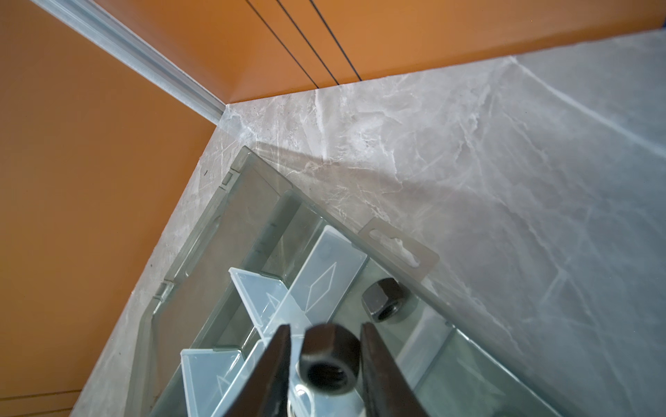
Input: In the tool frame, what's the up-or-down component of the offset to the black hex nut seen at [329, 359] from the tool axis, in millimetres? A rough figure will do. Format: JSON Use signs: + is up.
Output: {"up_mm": -2}
